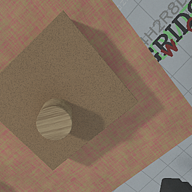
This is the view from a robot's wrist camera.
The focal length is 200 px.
[request] How far ahead along the tool axis is the cylinder from the TCP in centimeters? Round it. Reply in plain English.
[reply] Looks like 12 centimeters.
[request] To point directly at the box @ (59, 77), which way does the arm need to shift in the wrist camera view, upward or downward? Reply in plain English.
[reply] I'd say up.
[request] Quick one: depth of the box in centimeters? Round it. Reply in plain English.
[reply] About 25 centimeters.
